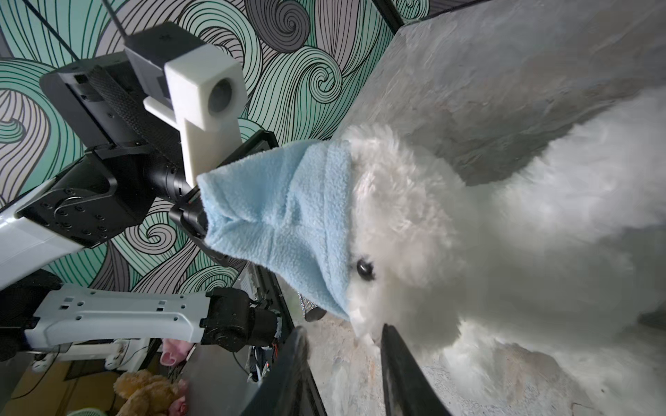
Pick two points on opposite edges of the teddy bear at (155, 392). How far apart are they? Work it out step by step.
Real span ≈ 17.6 cm
Opposite edges: (116, 392), (185, 392)
Span in the image = 185 − 116 = 69 px
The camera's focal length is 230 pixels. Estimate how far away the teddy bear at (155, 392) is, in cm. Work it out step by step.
Depth = focal length × real span / span in the image = 230 × 17.6 / 69 = 58.7 cm
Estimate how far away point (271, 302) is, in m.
0.534
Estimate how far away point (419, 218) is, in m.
0.109
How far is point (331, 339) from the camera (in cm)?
38.9
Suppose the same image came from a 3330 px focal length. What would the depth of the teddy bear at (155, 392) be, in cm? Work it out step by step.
Depth = focal length × real span / span in the image = 3330 × 17.6 / 69 = 849.4 cm
